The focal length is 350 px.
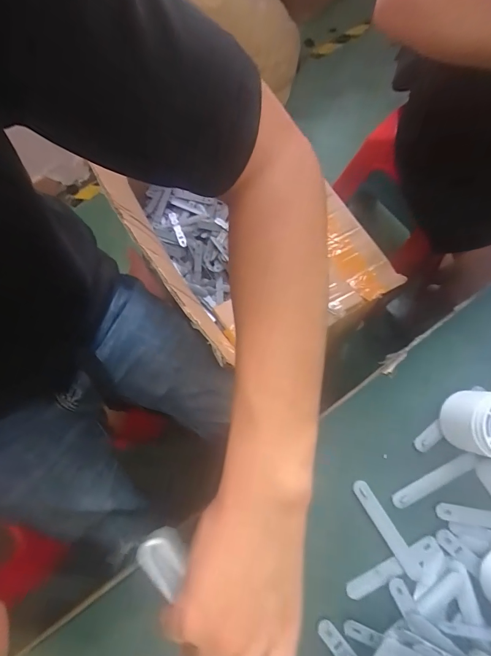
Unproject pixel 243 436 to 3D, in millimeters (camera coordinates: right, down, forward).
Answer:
(-2, 70, 217)

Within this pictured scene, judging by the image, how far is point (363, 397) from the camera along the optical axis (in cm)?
37.0

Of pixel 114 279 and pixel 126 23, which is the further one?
pixel 114 279

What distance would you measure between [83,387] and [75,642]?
0.271 meters

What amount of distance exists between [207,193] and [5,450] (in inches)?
17.43

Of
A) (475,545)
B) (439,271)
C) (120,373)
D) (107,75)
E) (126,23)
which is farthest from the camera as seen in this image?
(439,271)

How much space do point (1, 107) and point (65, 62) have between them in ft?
0.249

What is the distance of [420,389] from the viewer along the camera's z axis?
1.207 ft

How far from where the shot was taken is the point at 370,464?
35.4cm

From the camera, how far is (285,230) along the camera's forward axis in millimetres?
242

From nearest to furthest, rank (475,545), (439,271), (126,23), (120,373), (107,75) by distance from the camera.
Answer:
(126,23), (107,75), (475,545), (120,373), (439,271)

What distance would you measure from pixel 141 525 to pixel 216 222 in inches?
22.55

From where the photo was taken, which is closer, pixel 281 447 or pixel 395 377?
pixel 281 447

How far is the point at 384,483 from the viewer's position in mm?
346

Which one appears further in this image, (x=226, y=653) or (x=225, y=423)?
(x=225, y=423)

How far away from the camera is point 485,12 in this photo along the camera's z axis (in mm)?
453

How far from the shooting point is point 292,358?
23.9 cm

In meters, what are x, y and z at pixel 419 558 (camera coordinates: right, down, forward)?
(0.158, 0.214, 0.323)

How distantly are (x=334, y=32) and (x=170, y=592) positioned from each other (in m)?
1.335

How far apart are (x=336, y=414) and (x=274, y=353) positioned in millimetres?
167

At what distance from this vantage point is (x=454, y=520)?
0.336 m

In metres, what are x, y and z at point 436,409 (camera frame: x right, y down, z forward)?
(0.186, 0.083, 0.362)

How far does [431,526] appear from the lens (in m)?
0.334
